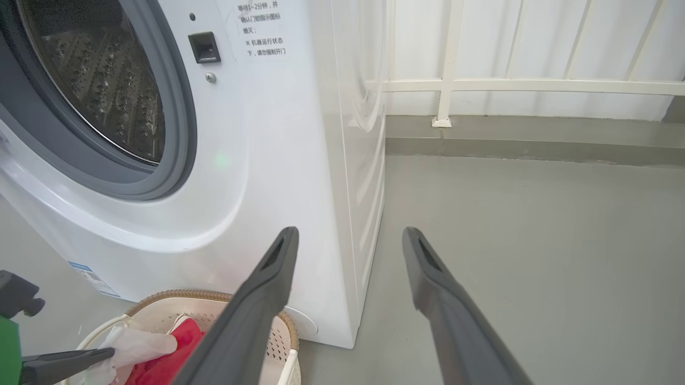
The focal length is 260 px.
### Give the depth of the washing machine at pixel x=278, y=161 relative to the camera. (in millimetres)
243 millimeters

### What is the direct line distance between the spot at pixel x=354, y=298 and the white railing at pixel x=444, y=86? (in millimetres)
937 millimeters

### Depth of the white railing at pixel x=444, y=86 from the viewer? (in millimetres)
997 millimeters

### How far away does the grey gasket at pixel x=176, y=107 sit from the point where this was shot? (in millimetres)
252 millimeters

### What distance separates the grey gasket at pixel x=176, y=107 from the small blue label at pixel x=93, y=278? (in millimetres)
545 millimeters

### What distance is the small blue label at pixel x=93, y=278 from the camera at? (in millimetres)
557 millimeters

